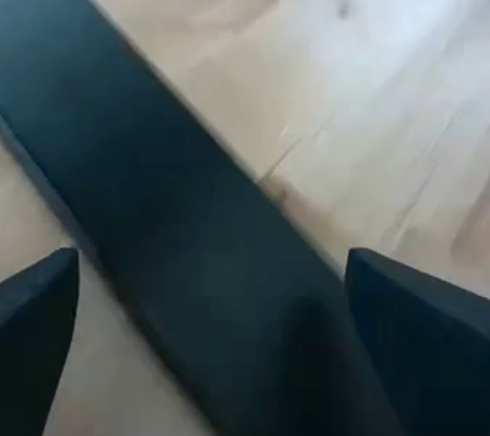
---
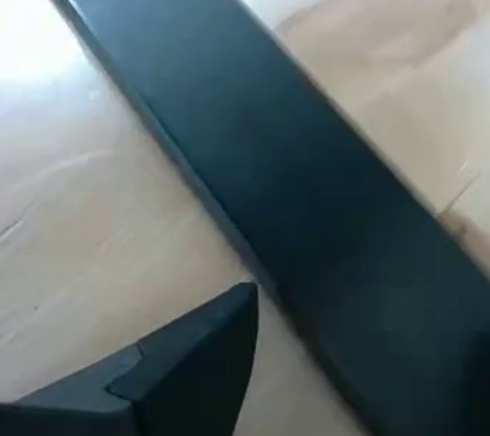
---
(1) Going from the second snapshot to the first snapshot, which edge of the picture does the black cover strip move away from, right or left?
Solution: Right
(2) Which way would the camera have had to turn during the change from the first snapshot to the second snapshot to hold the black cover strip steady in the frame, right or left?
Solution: Right
